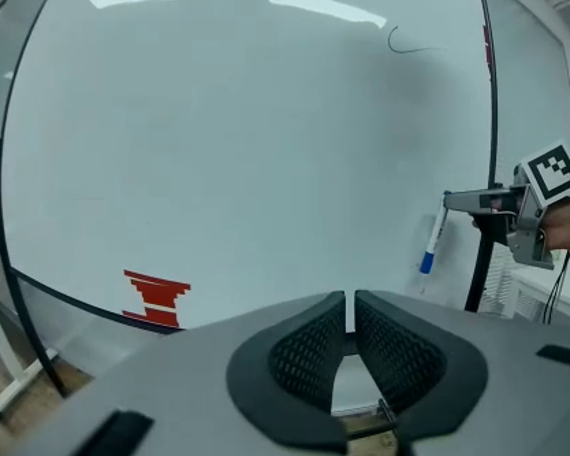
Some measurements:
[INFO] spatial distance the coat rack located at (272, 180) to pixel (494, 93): not found
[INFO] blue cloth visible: false
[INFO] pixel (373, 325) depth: 84 millimeters
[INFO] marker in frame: true
